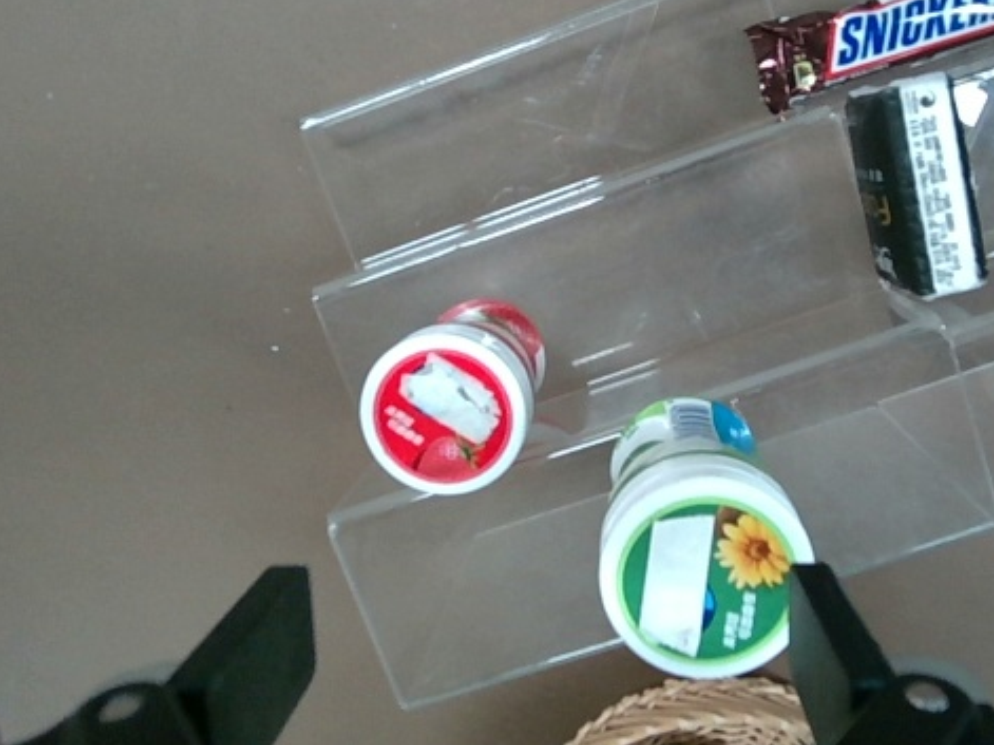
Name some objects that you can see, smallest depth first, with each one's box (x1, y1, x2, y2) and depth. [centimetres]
1. white jar with green lid: [599, 399, 815, 677], 20.2 cm
2. white jar with red lid: [359, 300, 547, 494], 26.2 cm
3. small black box: [846, 74, 986, 298], 27.4 cm

